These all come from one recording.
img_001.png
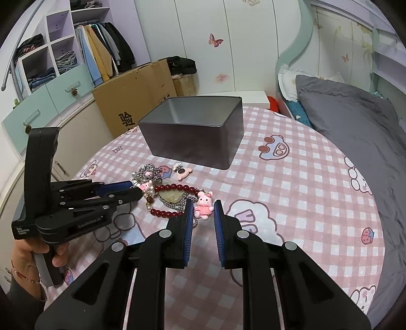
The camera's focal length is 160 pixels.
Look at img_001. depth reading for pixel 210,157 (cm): 20.5
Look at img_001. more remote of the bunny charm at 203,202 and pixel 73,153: pixel 73,153
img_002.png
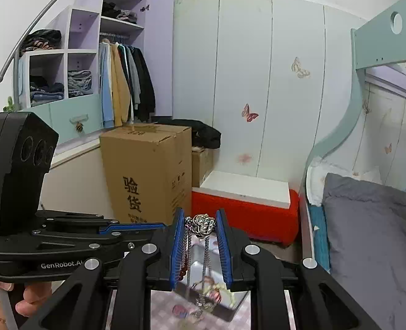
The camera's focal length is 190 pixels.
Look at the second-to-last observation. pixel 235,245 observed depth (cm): 7.3
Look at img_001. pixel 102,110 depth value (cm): 84.0
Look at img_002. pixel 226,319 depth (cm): 25.0
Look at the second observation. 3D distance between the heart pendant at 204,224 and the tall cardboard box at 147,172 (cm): 82.3
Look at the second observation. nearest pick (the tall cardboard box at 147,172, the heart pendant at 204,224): heart pendant
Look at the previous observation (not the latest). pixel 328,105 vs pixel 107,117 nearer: pixel 328,105
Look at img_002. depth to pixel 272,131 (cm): 130.1
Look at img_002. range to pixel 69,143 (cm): 88.1
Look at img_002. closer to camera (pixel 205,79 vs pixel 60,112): pixel 60,112
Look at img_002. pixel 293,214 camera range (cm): 110.0
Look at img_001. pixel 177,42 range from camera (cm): 102.9
